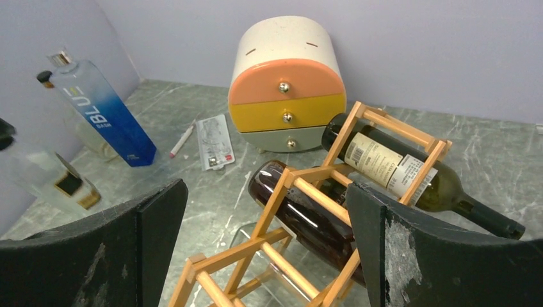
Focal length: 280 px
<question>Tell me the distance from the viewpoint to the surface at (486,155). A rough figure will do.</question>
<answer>0.59 m.</answer>
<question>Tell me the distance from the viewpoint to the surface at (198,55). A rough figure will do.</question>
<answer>0.80 m.</answer>
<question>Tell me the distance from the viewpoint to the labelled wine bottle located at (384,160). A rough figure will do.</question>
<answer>0.41 m.</answer>
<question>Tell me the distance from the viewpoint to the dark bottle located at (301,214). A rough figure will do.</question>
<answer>0.38 m.</answer>
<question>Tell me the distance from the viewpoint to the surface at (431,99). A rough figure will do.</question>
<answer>0.67 m.</answer>
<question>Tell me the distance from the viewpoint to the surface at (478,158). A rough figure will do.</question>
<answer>0.59 m.</answer>
